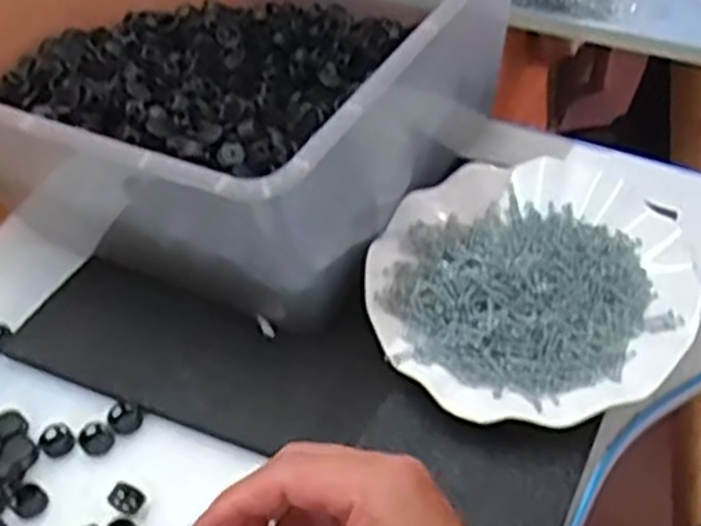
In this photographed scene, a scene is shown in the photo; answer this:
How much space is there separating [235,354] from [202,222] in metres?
0.099

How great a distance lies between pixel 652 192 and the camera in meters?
0.551

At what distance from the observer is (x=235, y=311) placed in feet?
1.730

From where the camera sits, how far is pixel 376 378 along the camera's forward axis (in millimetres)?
478

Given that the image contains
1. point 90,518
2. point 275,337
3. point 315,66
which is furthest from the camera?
point 315,66

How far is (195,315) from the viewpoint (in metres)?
0.533

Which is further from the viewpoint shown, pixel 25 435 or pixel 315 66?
pixel 315 66

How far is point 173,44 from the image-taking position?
598mm

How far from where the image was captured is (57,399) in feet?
1.696

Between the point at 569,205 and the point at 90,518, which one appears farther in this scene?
the point at 569,205

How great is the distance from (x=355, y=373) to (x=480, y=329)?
0.074 meters

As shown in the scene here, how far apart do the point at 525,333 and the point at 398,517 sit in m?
0.152

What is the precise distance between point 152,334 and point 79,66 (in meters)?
0.172

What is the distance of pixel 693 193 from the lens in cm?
55.0

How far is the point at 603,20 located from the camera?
23.28 inches

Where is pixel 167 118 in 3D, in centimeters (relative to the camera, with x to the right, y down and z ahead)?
(-10.6, -8.6, 53.0)

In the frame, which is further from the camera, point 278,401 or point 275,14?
point 275,14

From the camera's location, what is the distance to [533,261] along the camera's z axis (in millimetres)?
493

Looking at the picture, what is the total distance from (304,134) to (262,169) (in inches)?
1.47

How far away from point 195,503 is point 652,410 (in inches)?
9.62

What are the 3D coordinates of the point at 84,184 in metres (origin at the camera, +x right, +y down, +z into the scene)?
(-0.136, -0.041, 0.475)

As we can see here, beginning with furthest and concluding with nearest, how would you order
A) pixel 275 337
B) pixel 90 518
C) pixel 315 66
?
1. pixel 315 66
2. pixel 275 337
3. pixel 90 518

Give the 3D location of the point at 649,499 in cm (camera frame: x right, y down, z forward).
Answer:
(40.0, 31.6, 112.7)
